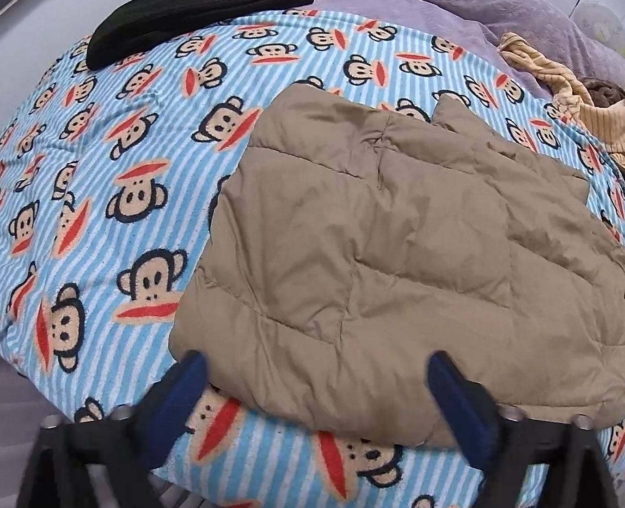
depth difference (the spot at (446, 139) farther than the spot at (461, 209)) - 35 millimetres
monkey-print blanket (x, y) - (82, 165)
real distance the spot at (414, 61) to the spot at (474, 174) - 319 millimetres
